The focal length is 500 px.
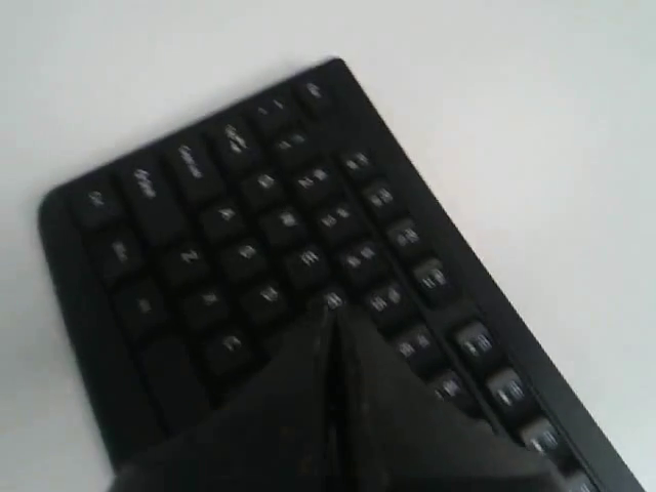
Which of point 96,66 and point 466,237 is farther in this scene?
point 96,66

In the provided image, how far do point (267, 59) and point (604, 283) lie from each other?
0.553 ft

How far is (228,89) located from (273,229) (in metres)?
0.077

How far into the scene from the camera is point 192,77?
22.7 centimetres

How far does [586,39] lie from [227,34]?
16.5 centimetres

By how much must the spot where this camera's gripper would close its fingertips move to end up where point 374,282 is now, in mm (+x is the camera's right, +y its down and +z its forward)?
(15, -14, 61)

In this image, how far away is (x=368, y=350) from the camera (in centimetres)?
9.1

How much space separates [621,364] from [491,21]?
0.158m

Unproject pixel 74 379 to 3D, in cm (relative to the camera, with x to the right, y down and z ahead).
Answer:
(-9.2, 5.6, 18.6)

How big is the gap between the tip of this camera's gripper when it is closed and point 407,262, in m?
0.071

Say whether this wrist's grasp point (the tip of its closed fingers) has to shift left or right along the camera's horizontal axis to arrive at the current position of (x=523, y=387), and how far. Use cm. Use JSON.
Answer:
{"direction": "right", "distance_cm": 6.3}

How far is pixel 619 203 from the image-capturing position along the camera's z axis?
205 mm

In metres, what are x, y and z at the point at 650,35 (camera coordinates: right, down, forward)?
(0.148, -0.088, 0.234)

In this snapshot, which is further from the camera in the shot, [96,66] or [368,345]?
[96,66]

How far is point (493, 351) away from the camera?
171 mm

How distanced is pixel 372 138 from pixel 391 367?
5.13 inches

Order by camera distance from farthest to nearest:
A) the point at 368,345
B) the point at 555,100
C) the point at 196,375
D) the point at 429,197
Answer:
the point at 555,100 > the point at 429,197 > the point at 196,375 > the point at 368,345

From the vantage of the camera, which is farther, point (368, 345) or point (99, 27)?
point (99, 27)

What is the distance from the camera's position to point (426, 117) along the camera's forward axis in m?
0.220

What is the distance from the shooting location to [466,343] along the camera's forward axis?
17.2 cm

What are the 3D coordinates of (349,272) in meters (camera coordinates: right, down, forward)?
(0.008, 0.016, 0.181)

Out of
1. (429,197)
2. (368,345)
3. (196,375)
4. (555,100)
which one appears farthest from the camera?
(555,100)

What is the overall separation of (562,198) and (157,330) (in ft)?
0.539

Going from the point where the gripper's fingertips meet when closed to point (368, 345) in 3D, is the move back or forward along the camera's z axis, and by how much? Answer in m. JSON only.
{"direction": "back", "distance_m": 0.027}

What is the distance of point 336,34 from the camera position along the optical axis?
235 millimetres

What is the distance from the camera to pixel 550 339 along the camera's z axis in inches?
7.38

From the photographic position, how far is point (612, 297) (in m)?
0.191
